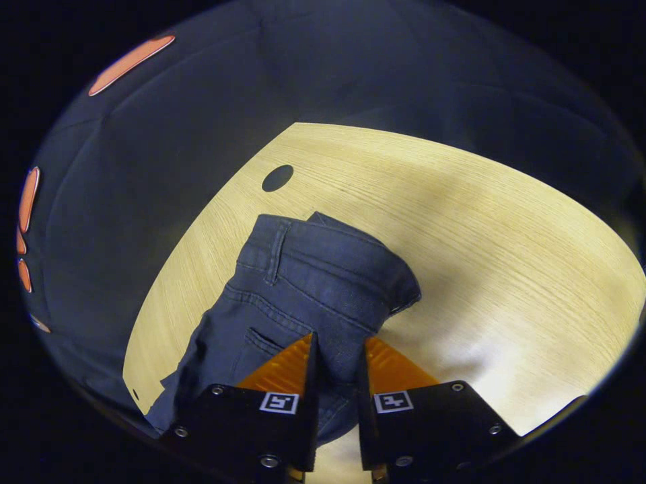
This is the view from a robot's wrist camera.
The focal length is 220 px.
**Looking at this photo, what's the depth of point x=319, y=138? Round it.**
Point x=319, y=138 sits about 33 centimeters away.

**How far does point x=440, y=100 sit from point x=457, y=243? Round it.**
44 centimeters or so.

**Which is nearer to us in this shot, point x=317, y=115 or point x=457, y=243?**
Looks like point x=457, y=243.

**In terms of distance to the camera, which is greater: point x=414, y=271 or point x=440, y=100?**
The more distant is point x=440, y=100.

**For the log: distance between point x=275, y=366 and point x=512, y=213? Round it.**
I'd say 23 centimeters.

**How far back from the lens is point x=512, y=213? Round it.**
14 centimeters or so.

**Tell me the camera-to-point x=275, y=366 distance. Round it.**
I'd say 10 centimeters.

